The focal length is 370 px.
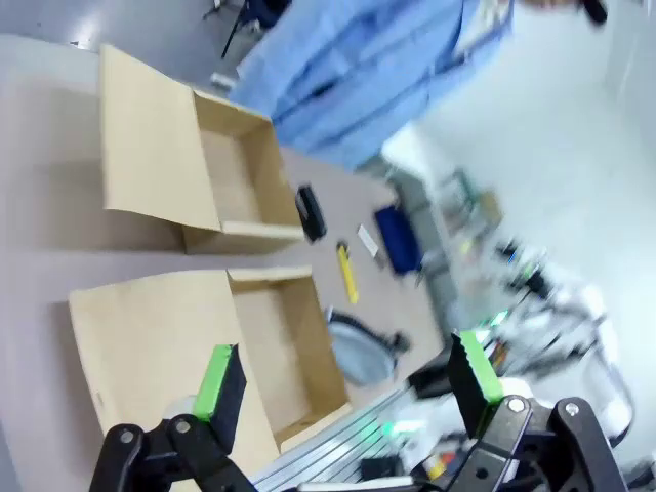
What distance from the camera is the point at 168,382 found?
337 millimetres

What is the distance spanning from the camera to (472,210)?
2.129m

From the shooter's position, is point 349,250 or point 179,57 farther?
point 179,57

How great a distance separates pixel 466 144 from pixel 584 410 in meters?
3.716

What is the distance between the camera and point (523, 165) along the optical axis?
2.994 m

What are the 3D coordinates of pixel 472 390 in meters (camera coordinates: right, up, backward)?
(0.047, -0.045, -0.109)

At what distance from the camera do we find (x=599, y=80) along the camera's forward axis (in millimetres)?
2476

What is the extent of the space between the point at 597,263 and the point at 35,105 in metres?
3.386

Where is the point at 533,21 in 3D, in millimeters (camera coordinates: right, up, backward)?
(1533, 1716, -2089)

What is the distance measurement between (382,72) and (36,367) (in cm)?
82.0

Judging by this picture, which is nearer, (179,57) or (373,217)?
(373,217)

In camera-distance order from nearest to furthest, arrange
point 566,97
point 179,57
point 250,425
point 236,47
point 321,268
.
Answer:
point 250,425 → point 321,268 → point 179,57 → point 236,47 → point 566,97

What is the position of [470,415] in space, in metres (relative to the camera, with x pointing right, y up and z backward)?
(0.046, -0.053, -0.106)

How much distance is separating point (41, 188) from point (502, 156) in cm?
349.3

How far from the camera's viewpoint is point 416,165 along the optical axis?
1.789m

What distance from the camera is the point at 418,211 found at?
1974mm

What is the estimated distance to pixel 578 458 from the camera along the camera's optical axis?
0.067 metres

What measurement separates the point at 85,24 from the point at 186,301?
6.013 feet

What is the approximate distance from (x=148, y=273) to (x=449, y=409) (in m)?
0.868

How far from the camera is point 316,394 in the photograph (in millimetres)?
583

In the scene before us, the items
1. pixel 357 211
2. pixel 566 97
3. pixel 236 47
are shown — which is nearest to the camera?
pixel 357 211

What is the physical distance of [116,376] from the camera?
302 mm

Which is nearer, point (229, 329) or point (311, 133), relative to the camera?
point (229, 329)
